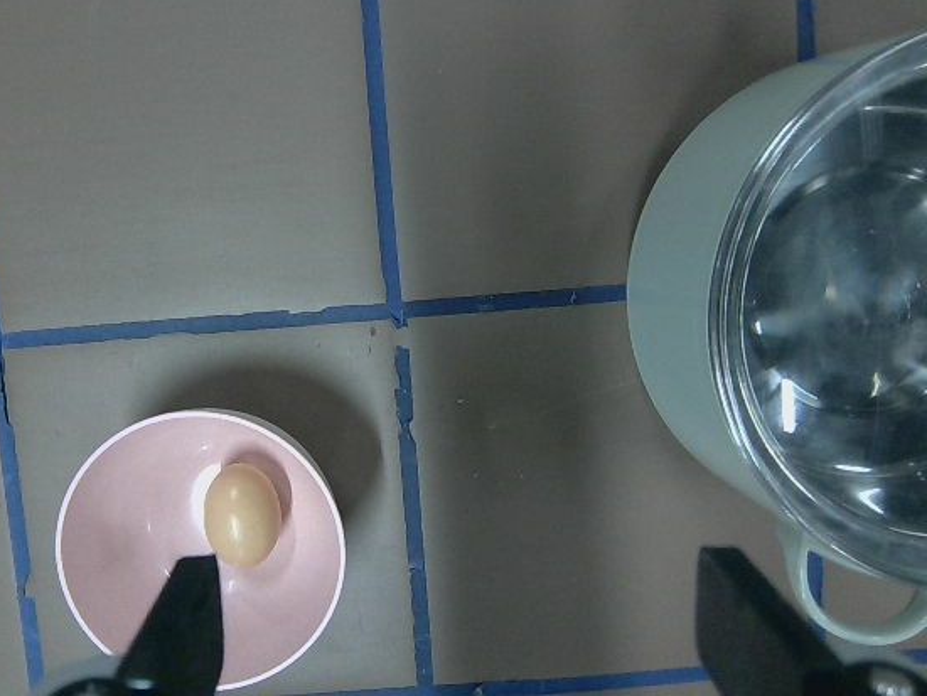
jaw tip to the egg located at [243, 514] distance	11.6 inches
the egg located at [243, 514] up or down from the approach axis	down
